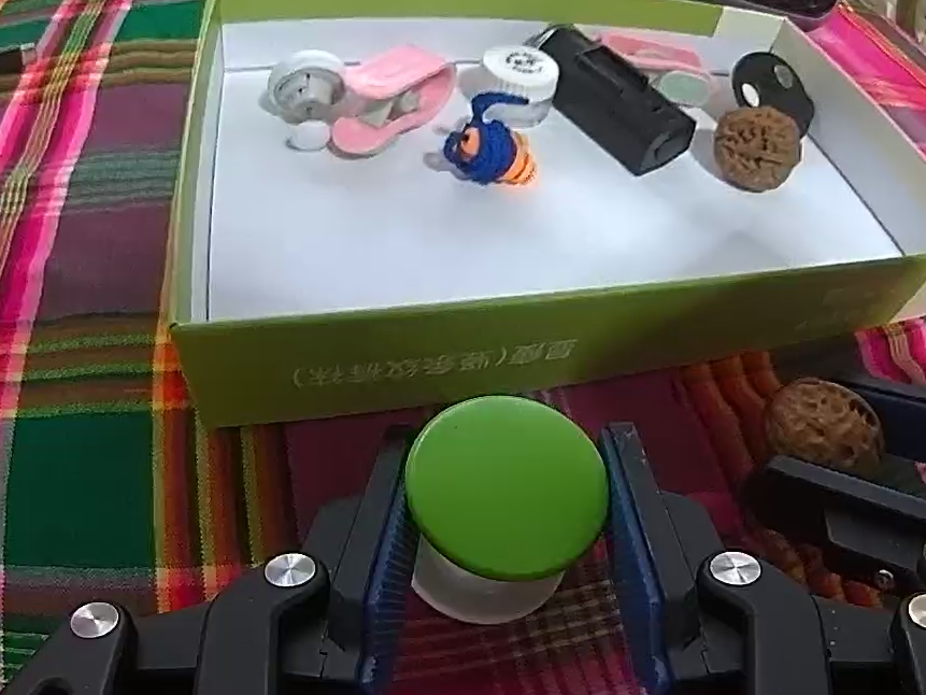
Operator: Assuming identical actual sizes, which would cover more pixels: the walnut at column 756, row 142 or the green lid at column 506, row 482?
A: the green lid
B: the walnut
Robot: A
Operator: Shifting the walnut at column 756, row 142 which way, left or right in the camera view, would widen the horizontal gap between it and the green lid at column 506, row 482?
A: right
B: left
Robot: A
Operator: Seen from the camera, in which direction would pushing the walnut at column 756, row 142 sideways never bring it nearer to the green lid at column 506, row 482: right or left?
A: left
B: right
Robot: B
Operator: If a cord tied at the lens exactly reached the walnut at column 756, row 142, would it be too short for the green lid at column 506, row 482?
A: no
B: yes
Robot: A
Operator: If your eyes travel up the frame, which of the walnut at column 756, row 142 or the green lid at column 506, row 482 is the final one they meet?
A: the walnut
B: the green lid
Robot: A
